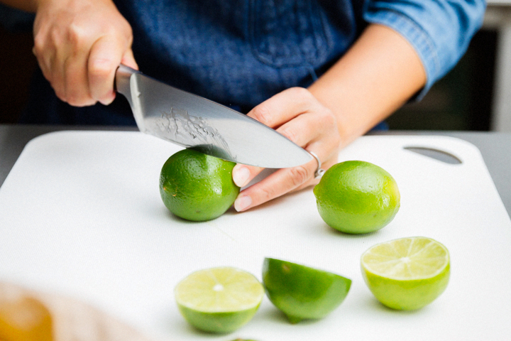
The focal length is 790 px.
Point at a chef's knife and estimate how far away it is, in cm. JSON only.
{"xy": [205, 123], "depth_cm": 61.0}
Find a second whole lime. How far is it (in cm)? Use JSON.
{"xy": [357, 197], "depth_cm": 56.9}
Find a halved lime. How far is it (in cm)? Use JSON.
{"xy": [218, 298], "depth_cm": 47.8}
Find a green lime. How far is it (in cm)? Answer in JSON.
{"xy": [407, 271], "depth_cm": 50.1}
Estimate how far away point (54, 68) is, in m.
0.700
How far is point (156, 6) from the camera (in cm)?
75.8
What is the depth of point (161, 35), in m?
0.760
